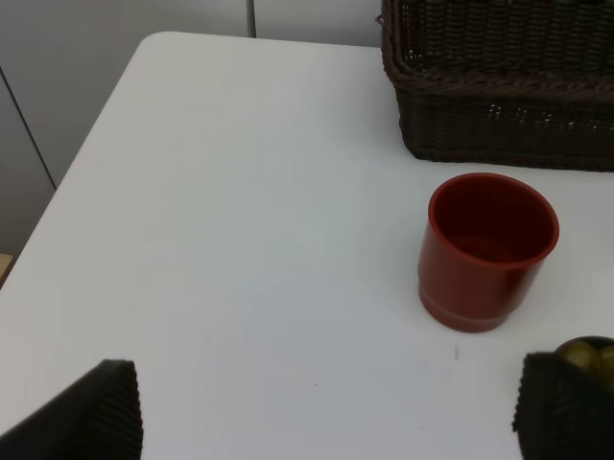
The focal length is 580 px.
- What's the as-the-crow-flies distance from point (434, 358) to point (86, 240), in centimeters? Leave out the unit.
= 27.4
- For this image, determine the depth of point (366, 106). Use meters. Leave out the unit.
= 0.568
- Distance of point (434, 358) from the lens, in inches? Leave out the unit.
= 15.6
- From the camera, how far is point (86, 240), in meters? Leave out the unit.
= 0.452
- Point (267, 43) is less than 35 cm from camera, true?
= No
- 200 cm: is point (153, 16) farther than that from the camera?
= No
